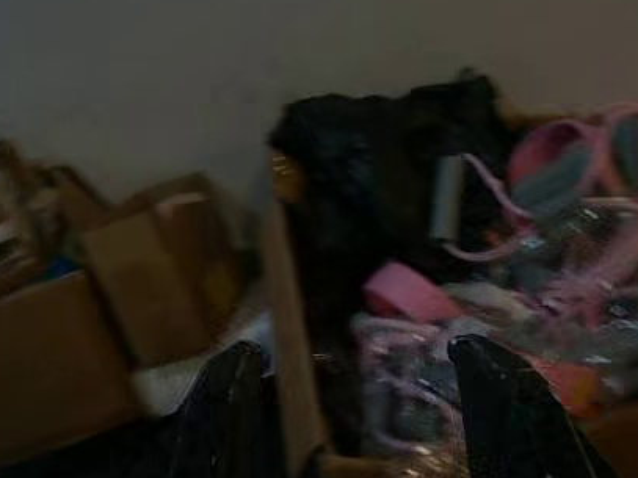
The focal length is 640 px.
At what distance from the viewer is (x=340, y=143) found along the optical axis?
725 mm

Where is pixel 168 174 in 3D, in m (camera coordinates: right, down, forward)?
(-0.231, -0.098, 0.982)

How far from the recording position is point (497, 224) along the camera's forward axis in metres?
0.693

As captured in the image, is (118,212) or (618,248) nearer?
(618,248)

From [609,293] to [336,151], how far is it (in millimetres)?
323

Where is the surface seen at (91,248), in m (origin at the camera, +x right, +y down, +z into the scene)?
(-0.299, 0.013, 0.833)

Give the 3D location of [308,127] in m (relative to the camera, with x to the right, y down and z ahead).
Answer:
(-0.013, -0.127, 0.740)

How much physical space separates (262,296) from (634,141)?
21.27 inches

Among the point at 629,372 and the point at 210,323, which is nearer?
the point at 629,372

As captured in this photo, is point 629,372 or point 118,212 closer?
point 629,372

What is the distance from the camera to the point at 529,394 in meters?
0.083

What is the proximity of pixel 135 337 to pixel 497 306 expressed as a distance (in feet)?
1.662

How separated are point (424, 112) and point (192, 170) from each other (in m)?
0.374

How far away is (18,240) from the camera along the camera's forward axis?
2.652 ft

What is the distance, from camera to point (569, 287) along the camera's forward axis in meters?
0.640

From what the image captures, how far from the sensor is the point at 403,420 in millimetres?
589

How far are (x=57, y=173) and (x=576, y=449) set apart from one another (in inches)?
37.72

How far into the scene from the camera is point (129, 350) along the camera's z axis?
2.981 feet

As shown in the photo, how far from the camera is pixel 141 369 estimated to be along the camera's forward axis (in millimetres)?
908

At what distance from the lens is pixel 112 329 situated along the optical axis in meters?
0.876

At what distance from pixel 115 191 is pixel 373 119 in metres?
0.476
